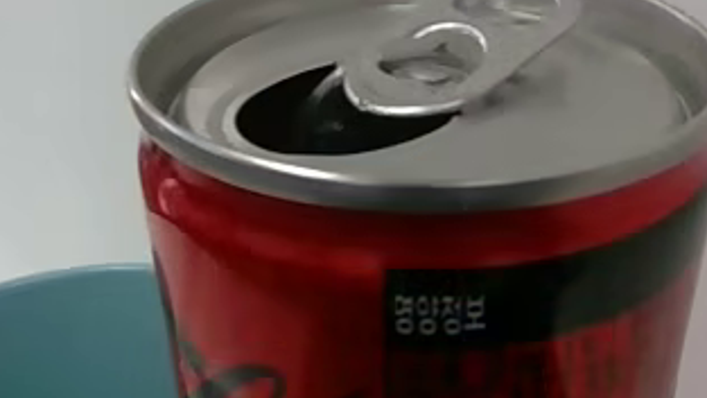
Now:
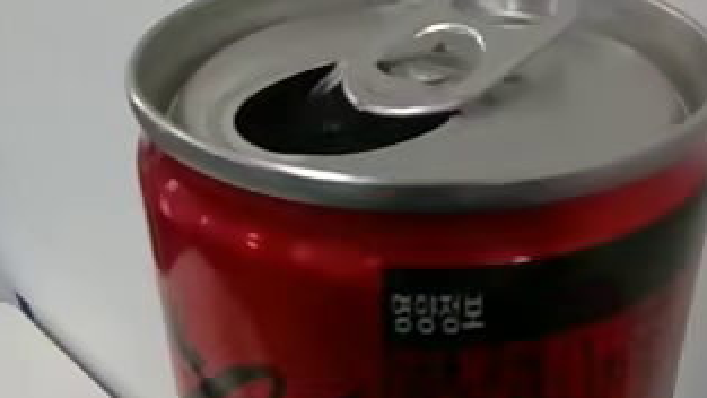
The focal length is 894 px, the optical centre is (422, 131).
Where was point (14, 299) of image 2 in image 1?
out of view
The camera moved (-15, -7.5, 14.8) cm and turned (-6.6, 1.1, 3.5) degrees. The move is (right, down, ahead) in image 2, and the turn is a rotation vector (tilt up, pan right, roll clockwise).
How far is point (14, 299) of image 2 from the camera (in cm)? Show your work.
In image 1: out of view, so can't triangulate
Depth by eye ~ 66.3 cm
